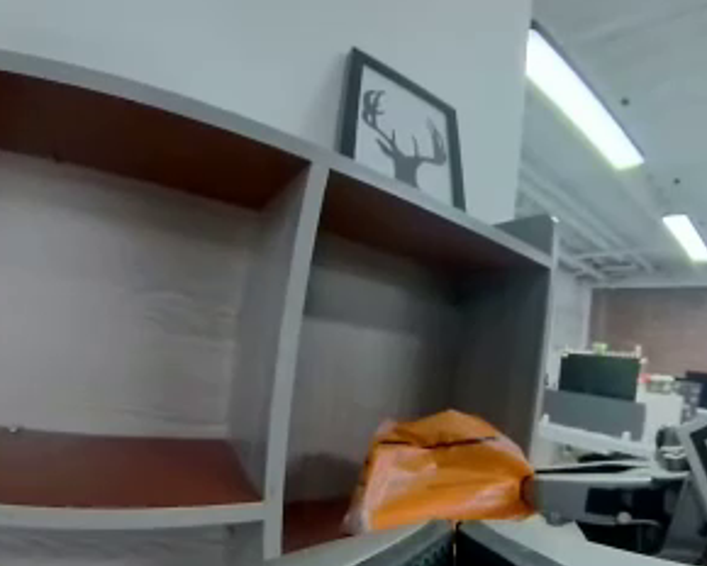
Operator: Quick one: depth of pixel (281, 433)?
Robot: 205 mm
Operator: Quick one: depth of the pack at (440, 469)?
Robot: 266 mm
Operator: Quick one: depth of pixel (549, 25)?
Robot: 1562 mm
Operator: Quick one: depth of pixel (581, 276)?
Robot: 4593 mm
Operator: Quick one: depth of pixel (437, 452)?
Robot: 270 mm
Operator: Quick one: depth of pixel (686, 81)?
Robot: 1456 mm
